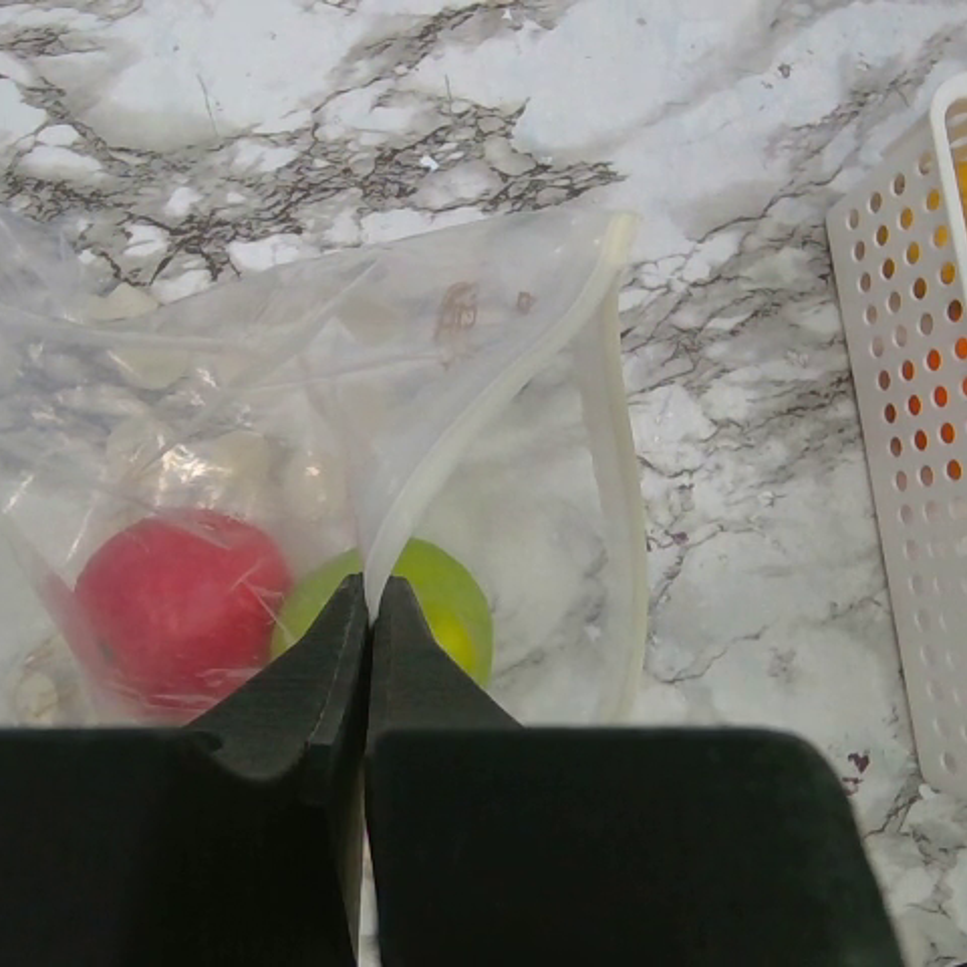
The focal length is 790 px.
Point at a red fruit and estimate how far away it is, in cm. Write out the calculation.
Position in the image: (180, 595)
Opposite edges: (78, 576), (269, 636)
Size in the image = sqrt((269 - 78)^2 + (636 - 576)^2) = 200 px
Physical size: about 6.7 cm
Distance = focal length * physical size / size in the image = 790 * 6.7 / 200 = 26.5 cm
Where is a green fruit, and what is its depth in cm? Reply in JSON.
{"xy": [450, 595], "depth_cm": 24.9}
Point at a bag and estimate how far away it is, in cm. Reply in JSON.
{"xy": [150, 488], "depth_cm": 33.0}
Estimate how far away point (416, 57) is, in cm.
36.6
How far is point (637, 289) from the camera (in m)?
0.362
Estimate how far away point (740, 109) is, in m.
0.379
